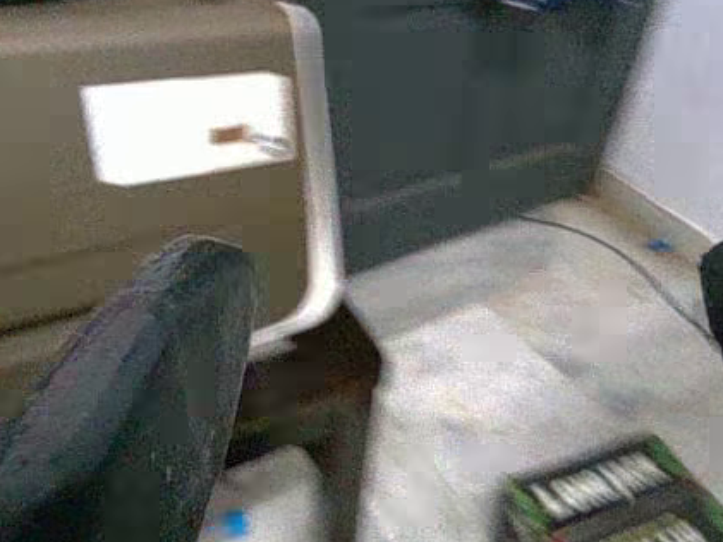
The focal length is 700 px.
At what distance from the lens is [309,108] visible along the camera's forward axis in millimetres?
402

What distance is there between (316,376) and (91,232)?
0.226m

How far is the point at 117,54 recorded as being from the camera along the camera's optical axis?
0.345 meters

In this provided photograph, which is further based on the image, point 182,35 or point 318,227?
point 318,227

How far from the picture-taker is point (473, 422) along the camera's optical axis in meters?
1.030

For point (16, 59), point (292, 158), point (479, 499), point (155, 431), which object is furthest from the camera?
point (479, 499)

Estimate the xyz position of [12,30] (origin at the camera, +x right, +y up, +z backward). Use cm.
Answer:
(-16.0, 11.2, -33.6)

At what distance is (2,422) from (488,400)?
3.400 feet

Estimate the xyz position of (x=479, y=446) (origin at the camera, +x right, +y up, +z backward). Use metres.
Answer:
(0.168, -0.247, -1.000)

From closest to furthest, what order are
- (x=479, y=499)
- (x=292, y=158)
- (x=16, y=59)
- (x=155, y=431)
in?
(x=155, y=431)
(x=16, y=59)
(x=292, y=158)
(x=479, y=499)

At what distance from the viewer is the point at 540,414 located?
1046 mm

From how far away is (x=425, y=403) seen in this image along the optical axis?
3.460 ft

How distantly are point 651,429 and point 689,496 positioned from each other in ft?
0.827

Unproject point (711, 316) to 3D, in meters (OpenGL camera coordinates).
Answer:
(0.049, -0.007, -0.096)

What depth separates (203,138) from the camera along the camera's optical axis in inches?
14.83

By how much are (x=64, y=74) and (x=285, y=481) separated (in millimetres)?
723

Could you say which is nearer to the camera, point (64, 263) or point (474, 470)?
point (64, 263)

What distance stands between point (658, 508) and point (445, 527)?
26.9 centimetres

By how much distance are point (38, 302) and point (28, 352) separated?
27 millimetres

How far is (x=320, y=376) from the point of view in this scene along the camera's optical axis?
0.546m

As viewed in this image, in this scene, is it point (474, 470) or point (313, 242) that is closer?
point (313, 242)

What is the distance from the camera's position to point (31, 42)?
0.331m

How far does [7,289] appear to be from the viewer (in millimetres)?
363
